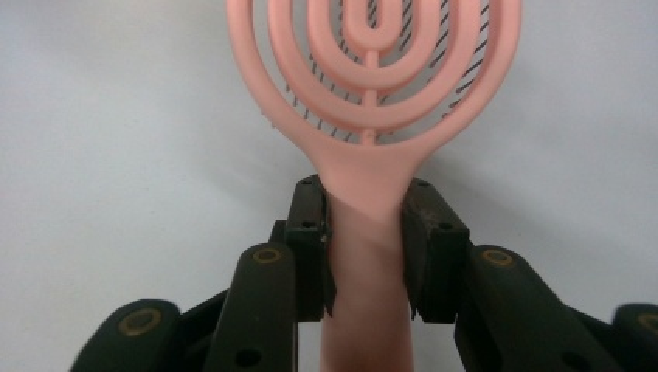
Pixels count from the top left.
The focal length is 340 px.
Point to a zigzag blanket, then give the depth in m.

not in the image

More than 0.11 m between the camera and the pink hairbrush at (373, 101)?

no

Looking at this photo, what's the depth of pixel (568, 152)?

around 0.14 m

